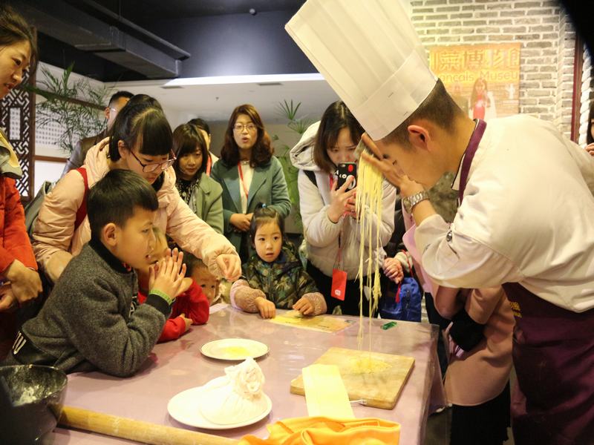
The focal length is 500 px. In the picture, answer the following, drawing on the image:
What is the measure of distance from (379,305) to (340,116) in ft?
3.72

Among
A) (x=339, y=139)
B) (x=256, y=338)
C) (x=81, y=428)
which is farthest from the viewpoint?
(x=339, y=139)

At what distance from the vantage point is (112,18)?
21.9 feet

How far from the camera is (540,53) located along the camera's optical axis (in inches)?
215

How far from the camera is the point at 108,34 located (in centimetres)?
663

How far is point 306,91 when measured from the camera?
8.64 meters

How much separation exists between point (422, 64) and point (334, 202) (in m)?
1.05

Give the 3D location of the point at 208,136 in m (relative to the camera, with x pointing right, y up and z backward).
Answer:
(-0.75, 0.72, -4.20)

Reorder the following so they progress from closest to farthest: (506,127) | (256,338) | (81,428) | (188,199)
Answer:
(81,428) → (506,127) → (256,338) → (188,199)

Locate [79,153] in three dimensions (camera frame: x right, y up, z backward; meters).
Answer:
(-1.49, 0.47, -3.41)

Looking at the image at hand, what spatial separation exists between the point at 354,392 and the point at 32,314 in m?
1.29

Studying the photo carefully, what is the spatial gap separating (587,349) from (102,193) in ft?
4.75

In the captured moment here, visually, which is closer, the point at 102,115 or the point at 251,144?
the point at 251,144

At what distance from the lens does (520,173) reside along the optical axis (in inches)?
47.2

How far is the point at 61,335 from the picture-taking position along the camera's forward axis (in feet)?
4.66

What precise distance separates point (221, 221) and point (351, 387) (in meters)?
2.09

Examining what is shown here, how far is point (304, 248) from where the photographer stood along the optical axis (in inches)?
116

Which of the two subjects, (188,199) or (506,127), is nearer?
(506,127)

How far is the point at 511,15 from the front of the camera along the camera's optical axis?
549 cm

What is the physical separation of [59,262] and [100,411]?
30.8 inches

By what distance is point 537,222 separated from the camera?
1172 mm

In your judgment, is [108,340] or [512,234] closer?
[512,234]

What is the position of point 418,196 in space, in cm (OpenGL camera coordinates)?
(39, 8, -159)
